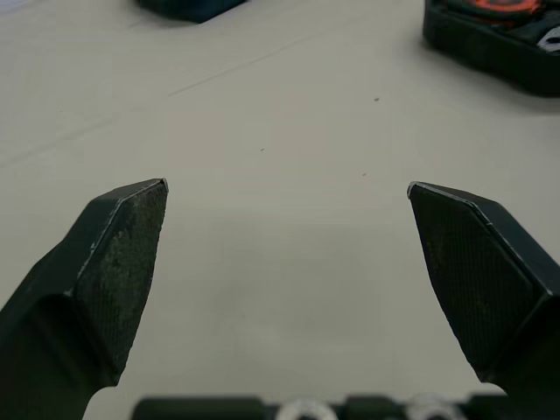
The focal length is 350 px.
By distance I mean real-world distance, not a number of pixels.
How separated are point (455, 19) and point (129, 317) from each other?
1.074 feet

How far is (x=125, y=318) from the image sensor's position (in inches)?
2.74

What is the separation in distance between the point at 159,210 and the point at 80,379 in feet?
0.147

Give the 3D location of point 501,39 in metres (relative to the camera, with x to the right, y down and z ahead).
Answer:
(0.167, -0.127, 0.256)

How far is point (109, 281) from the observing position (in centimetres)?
6.3

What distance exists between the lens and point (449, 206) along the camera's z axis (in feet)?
0.258

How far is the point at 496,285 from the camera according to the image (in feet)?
0.207

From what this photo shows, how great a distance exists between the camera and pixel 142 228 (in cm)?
7.9

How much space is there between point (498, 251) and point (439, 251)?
2.0 centimetres

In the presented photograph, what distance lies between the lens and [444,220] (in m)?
0.081

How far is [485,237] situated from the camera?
0.066 metres

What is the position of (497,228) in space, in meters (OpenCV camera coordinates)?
(0.042, 0.004, 0.065)

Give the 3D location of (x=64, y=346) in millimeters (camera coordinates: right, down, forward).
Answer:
(-36, 23, 57)

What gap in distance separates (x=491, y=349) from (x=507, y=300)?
0.011m

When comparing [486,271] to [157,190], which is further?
[157,190]

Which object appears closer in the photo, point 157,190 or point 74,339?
point 74,339

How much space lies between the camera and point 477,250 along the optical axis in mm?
68

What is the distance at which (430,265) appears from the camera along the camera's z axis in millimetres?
87

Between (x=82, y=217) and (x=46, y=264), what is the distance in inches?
0.47

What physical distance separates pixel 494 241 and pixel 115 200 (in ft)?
0.247
